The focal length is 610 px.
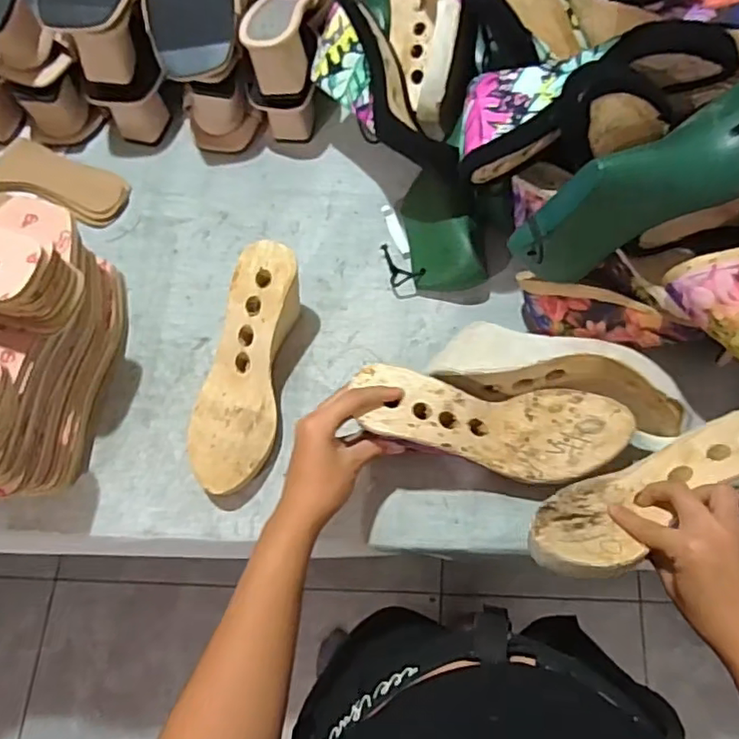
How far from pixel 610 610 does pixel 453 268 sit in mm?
879

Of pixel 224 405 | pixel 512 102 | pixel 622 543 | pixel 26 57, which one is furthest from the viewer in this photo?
pixel 26 57

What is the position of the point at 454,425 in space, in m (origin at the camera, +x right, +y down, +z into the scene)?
(0.075, 0.049, 0.515)

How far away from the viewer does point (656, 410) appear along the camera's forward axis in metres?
0.504

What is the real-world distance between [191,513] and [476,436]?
275 millimetres

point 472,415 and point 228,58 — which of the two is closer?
point 472,415

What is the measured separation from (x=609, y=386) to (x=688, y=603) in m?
0.196

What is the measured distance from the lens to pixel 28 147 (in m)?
0.733

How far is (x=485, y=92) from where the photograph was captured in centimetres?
50.7

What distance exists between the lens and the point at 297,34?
0.622 metres

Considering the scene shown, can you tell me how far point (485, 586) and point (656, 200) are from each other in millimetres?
952

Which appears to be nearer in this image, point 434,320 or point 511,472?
point 511,472

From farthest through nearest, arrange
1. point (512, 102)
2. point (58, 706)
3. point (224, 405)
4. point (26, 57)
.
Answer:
point (58, 706), point (26, 57), point (224, 405), point (512, 102)

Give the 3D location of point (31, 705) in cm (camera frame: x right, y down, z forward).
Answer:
(-66.9, 67.6, 127.4)

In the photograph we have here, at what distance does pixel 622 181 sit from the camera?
44.1 centimetres

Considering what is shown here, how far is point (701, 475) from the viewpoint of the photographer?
18.01 inches

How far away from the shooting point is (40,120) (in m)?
0.746

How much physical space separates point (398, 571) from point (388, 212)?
2.659 ft

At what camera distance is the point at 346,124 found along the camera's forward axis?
0.740 m

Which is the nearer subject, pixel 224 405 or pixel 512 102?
pixel 512 102

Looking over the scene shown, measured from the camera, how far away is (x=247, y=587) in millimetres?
433

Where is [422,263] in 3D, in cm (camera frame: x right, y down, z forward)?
(5.7, -10.8, 62.3)

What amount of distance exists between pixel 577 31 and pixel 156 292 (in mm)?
494
